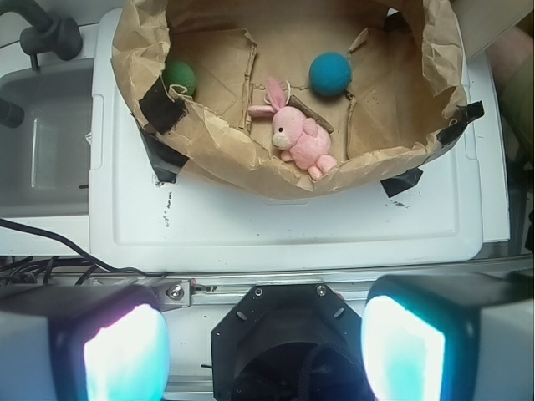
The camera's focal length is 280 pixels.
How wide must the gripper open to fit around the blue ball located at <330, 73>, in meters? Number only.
0.040
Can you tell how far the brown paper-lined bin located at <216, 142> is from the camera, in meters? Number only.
0.161
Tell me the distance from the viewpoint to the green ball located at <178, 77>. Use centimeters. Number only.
25.5
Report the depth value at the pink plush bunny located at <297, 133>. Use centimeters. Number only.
25.1
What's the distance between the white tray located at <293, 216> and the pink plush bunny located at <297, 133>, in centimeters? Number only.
8.3
